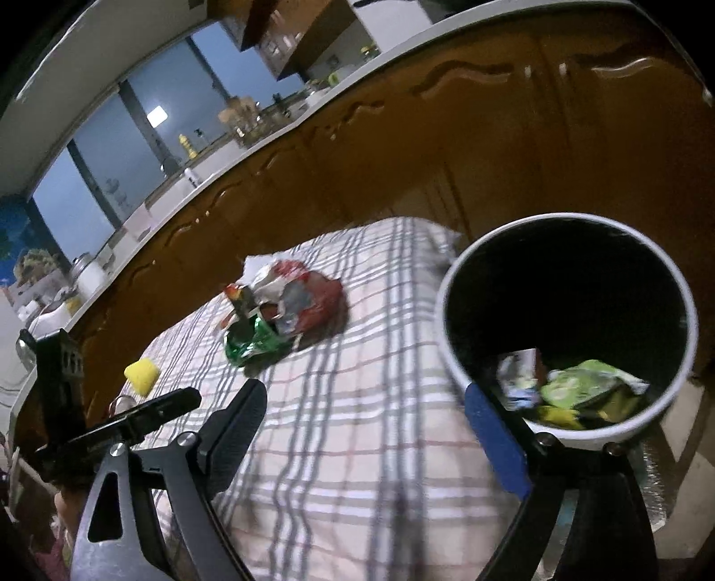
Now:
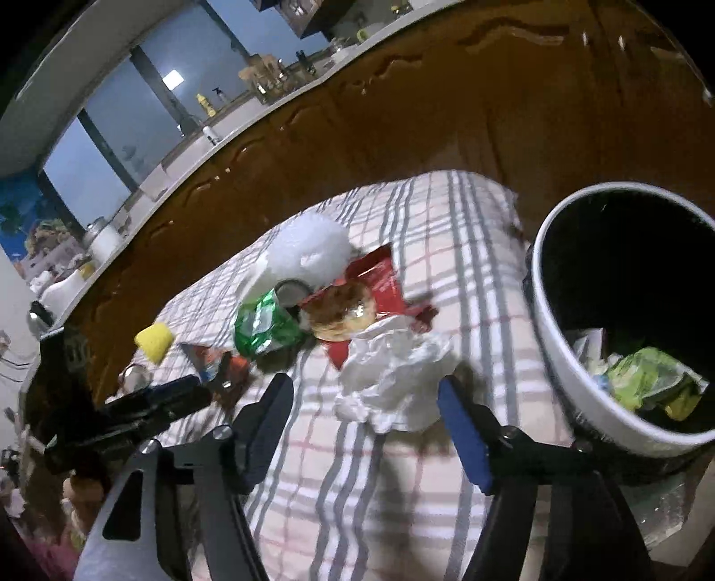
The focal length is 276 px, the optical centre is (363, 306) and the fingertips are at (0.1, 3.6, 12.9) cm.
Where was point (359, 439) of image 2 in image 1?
[307, 442]
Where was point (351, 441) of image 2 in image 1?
[301, 445]
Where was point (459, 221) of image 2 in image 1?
[393, 266]
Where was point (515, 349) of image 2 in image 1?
[423, 368]
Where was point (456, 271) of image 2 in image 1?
[384, 310]
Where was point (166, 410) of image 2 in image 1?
[156, 409]
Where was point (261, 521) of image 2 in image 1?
[232, 516]
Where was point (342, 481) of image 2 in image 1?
[293, 475]
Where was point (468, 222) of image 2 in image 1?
[400, 267]
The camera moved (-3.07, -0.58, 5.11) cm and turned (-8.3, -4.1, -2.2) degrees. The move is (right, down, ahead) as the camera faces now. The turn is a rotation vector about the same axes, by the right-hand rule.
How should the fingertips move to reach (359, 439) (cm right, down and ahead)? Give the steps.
Match in image 1: (307, 442)
Lens distortion: too large to triangulate
Estimated depth ≈ 15.4 cm
Right of the camera ≈ -0.2 cm
Down from the camera ≈ 8.0 cm
From the fingertips = (right, down, depth) - fingertips = (-0.2, 8.0, 15.4) - (0.1, 3.6, 12.9) = (-0.3, 4.4, 2.5) cm
Is that point where the fingertips would close? no
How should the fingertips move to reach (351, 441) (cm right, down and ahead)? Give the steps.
Match in image 1: (301, 445)
Lens distortion: too large to triangulate
Estimated depth ≈ 15.5 cm
Right of the camera ≈ -0.8 cm
Down from the camera ≈ 8.3 cm
From the fingertips = (right, down, depth) - fingertips = (-0.8, 8.3, 15.5) - (0.1, 3.6, 12.9) = (-0.9, 4.7, 2.6) cm
Is that point where the fingertips would close? no
